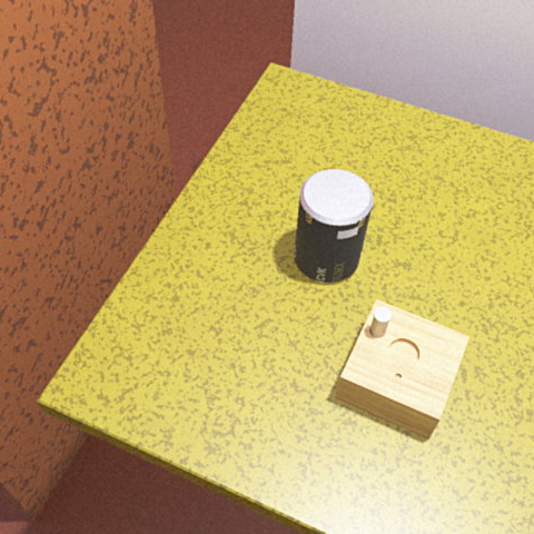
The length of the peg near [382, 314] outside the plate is 31 mm.
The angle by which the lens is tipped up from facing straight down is 36 deg.
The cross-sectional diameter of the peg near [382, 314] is 16 mm.
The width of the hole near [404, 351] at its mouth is 30 mm.
